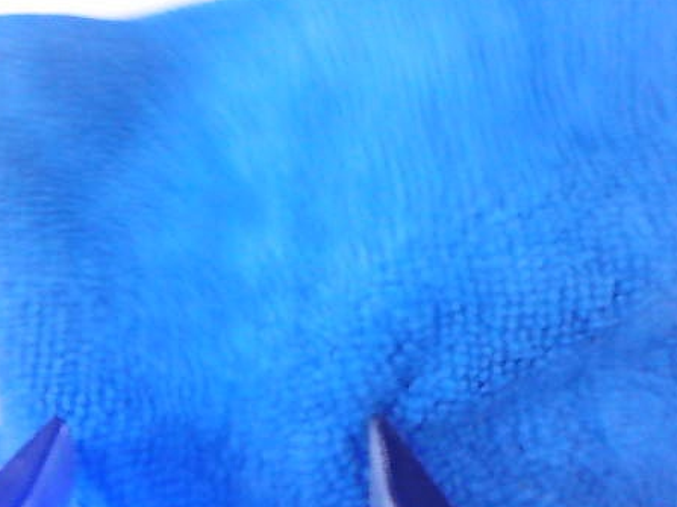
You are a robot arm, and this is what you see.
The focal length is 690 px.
The estimated depth of the rag at (365, 235) from the camera is 5 inches.
Measured left/right from the fingertips, the rag at (365, 235) sits 1 inch right.
